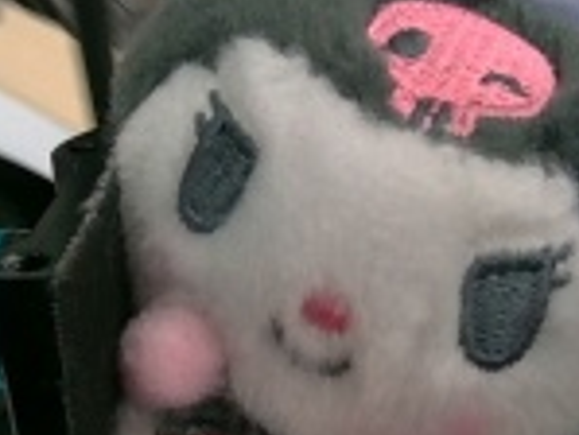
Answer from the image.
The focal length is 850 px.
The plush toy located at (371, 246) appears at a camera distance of 0.082 m.
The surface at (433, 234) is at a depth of 0.082 m.
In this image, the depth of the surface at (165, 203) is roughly 0.093 m.
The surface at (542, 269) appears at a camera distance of 0.084 m.
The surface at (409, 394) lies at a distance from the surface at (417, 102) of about 0.029 m.
